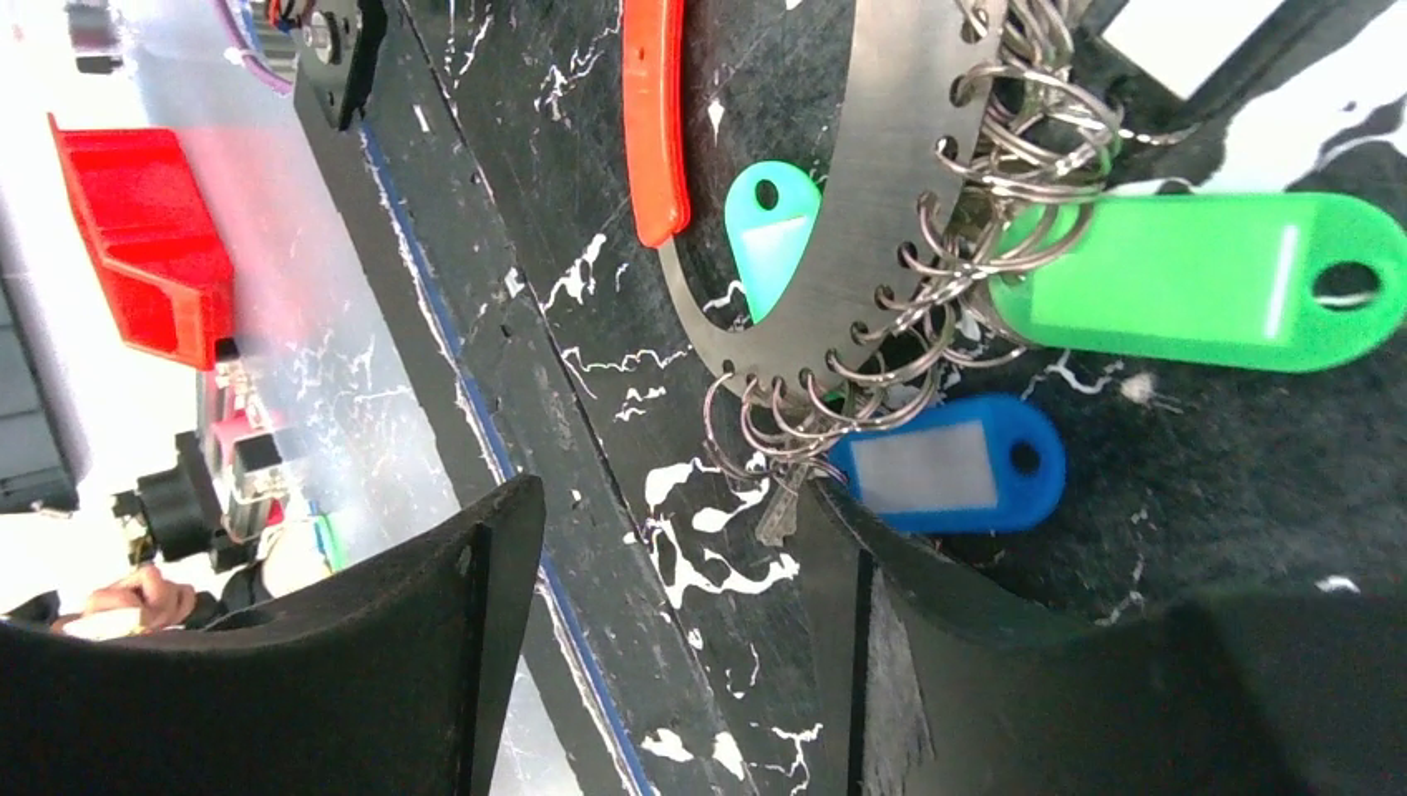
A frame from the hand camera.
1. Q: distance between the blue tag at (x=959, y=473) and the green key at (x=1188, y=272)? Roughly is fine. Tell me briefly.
~2 in
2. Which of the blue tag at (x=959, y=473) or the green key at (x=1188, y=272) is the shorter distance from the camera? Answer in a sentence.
I'd say the green key.
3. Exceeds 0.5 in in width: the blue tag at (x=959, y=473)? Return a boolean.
true
